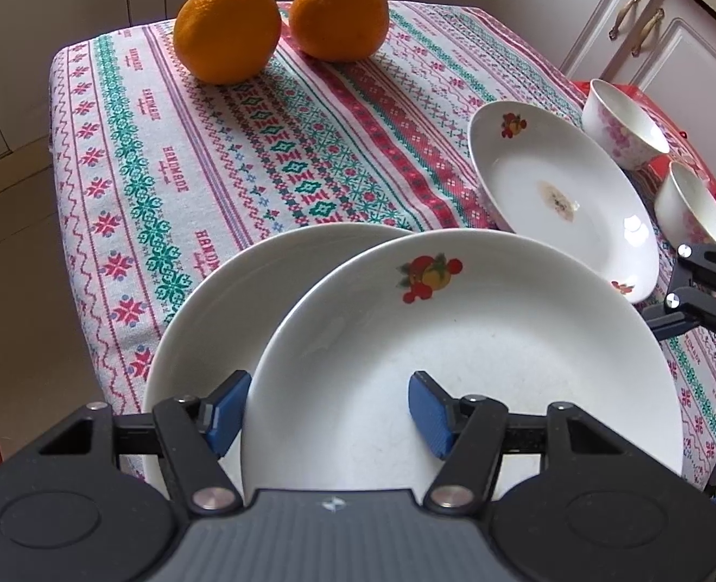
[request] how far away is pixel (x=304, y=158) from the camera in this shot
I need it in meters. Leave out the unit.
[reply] 0.241
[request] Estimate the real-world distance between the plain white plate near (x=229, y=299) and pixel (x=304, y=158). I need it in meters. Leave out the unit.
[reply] 0.122
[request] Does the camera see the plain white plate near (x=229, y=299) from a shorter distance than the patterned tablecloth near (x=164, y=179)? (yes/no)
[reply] Yes.
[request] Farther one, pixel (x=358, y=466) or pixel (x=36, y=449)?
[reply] pixel (x=358, y=466)
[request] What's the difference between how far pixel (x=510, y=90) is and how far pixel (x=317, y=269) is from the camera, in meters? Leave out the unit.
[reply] 0.192
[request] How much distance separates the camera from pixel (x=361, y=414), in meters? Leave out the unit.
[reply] 0.148
